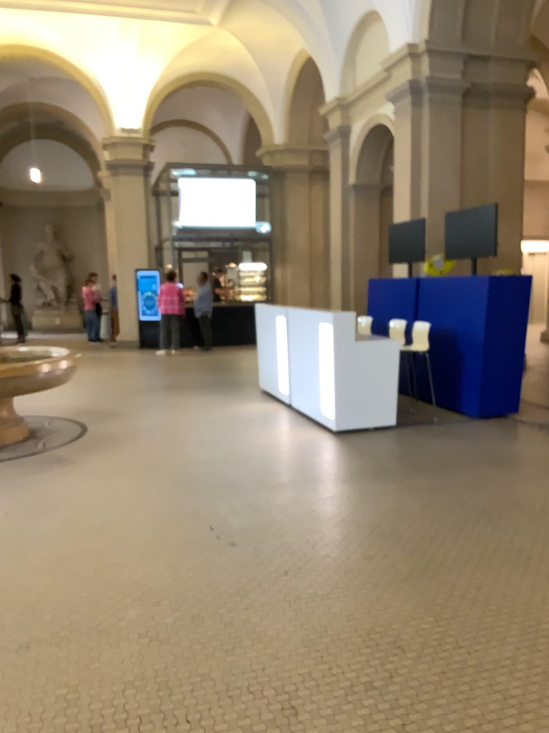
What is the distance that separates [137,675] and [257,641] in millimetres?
486

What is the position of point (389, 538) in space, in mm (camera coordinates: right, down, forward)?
(632, 970, 3445)

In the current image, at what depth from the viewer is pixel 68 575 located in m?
3.11

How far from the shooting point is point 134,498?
4.18 metres

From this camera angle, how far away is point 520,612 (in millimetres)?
2658

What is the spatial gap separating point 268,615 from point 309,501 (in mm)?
1417

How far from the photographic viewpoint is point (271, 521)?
374cm

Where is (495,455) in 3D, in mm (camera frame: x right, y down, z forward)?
(1731, 718, 4875)

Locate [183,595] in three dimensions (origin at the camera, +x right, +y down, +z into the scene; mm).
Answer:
(-432, 1077, 2877)

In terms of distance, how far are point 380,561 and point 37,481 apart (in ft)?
8.91

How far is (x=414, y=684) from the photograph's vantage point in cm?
220

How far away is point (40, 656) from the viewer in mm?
2436

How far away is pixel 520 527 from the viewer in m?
3.55

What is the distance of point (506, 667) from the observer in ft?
7.55

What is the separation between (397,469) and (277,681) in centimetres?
261

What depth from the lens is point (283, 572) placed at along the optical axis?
307 cm
